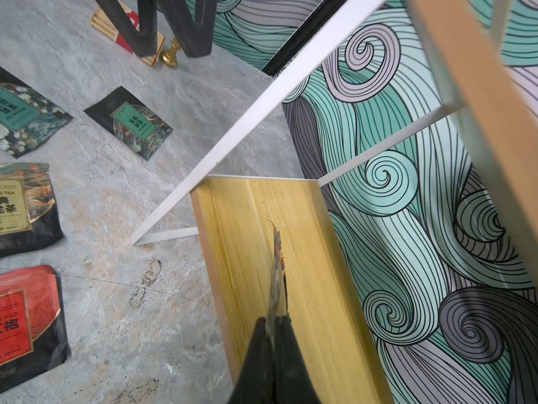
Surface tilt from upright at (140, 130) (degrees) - 87°
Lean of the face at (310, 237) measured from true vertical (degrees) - 89°
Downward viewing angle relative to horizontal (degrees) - 40°
